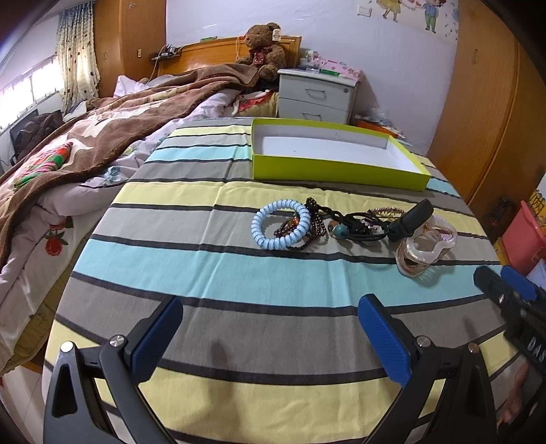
The front-to-back separation from the surface at column 275, row 253 back to the surface at column 235, row 141 is 14.6 cm.
The actual distance between the surface at column 296, row 356 and the surface at column 373, row 325 is close to 5.9 cm.
From the viewpoint of this photo, the surface at column 373, row 325 is 9.2 cm away.
The extra depth of the surface at column 195, row 157 over the surface at column 119, row 261 is 12.6 cm.
The range from the camera to the surface at column 221, row 57 is 122.0 cm.
